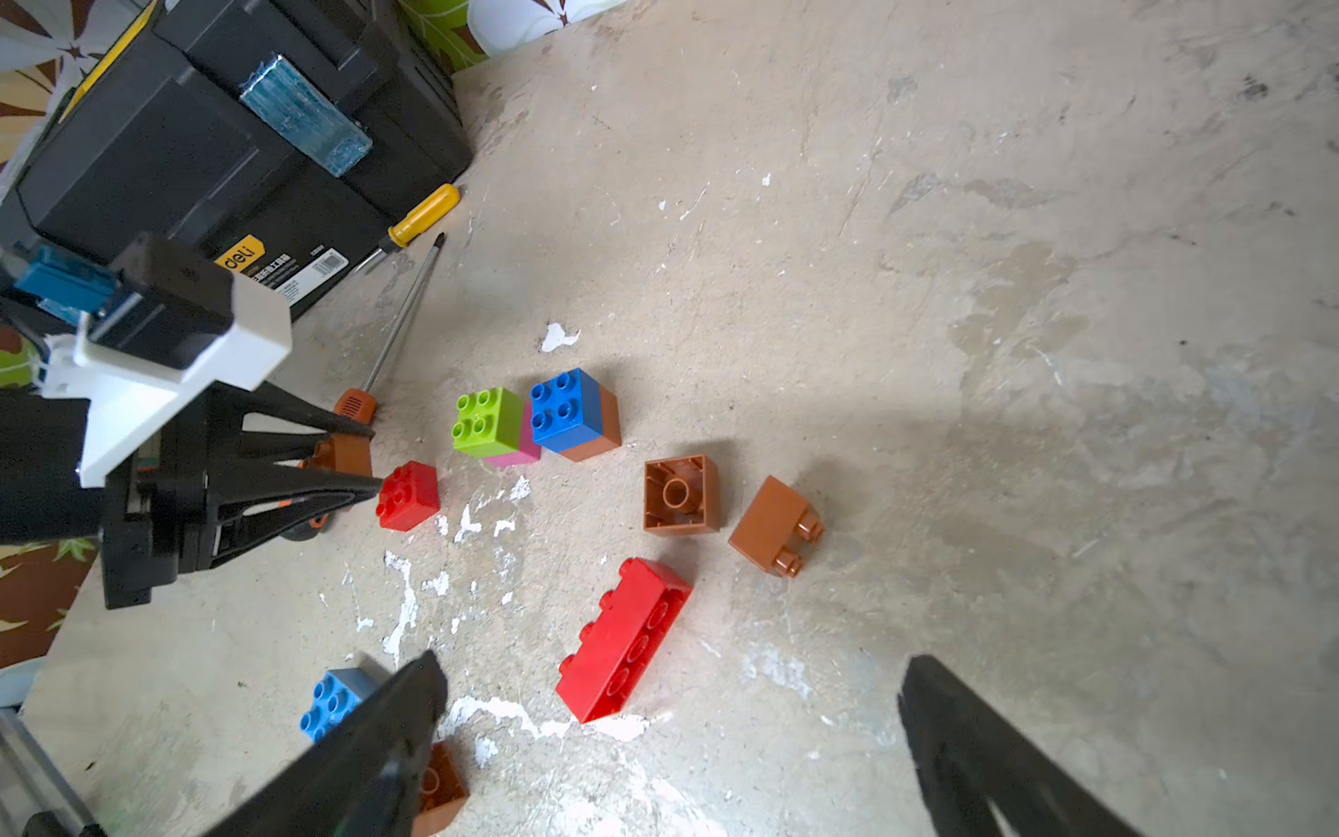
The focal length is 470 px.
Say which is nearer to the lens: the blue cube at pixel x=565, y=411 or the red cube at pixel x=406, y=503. the blue cube
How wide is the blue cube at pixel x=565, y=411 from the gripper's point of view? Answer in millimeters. about 36 millimeters
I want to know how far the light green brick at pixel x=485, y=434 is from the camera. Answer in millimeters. about 261 millimeters
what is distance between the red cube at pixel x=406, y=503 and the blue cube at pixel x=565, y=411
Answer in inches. about 5.4 inches
